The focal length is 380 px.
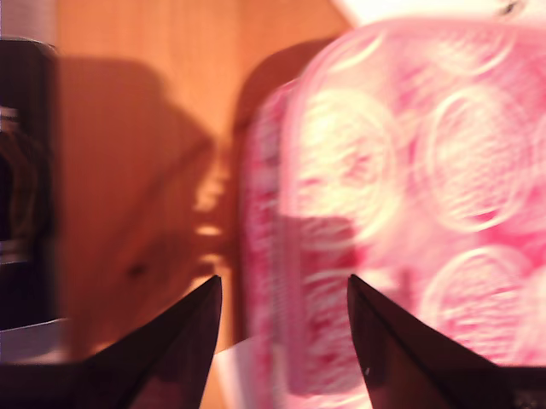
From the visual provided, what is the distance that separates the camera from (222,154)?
207mm

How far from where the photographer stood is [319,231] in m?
0.14

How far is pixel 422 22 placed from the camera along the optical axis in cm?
15.3

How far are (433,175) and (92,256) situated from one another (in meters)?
0.16

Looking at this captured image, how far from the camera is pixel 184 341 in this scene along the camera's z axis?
93 mm

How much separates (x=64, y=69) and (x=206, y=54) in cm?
6.7

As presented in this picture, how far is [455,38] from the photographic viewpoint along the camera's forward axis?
0.509 ft

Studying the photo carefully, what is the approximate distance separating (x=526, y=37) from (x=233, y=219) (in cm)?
15.9

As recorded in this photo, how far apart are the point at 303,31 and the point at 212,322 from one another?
0.17 meters

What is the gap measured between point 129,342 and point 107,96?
0.454 ft

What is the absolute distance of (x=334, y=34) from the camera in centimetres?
22.7

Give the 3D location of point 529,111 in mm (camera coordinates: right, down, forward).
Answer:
(106, -40, 163)

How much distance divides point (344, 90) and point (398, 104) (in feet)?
0.07

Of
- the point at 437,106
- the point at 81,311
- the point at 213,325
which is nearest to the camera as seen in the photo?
the point at 213,325

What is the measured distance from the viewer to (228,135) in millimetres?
208

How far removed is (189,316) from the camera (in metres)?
0.10

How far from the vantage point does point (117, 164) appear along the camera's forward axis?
190mm

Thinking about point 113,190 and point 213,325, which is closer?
point 213,325

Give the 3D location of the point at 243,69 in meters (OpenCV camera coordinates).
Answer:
(-0.019, -0.074, 0.209)

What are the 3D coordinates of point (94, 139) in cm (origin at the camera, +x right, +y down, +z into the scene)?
(-8.8, -3.2, 18.5)

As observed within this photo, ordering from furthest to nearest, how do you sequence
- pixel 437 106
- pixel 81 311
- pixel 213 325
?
pixel 81 311 > pixel 437 106 > pixel 213 325

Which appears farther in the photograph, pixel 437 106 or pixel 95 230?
pixel 95 230

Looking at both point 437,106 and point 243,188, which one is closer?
point 437,106
